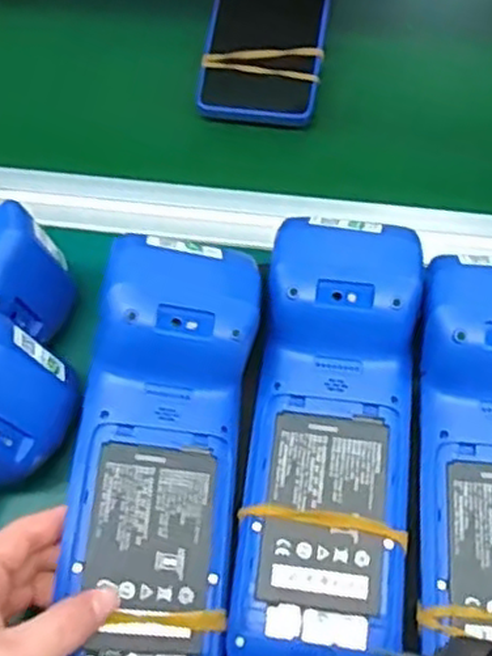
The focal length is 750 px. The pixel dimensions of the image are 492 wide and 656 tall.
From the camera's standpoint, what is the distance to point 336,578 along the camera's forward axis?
368mm

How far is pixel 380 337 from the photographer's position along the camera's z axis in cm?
39.5

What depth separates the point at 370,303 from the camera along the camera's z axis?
389 mm

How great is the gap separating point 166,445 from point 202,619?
81 millimetres

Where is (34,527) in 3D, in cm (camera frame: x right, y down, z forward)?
(-10.0, 9.3, 36.8)

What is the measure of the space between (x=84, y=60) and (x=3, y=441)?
118.1cm

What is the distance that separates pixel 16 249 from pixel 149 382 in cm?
9.9

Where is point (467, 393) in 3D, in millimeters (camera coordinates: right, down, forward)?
(115, 33, 392)

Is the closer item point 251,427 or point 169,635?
point 169,635

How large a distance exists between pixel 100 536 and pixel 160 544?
29mm

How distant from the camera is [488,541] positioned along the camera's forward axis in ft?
1.209

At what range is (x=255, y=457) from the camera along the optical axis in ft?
1.294

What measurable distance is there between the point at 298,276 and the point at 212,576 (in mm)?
153

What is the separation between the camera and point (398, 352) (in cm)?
40.5

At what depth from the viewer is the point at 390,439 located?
1.285ft

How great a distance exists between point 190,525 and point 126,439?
0.052m

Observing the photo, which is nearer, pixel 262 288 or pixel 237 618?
pixel 237 618

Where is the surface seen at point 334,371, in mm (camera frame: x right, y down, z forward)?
(47, 22, 401)

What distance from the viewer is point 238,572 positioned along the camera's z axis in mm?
376

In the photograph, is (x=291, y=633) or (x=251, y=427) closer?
(x=291, y=633)

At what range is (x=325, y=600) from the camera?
1.204ft
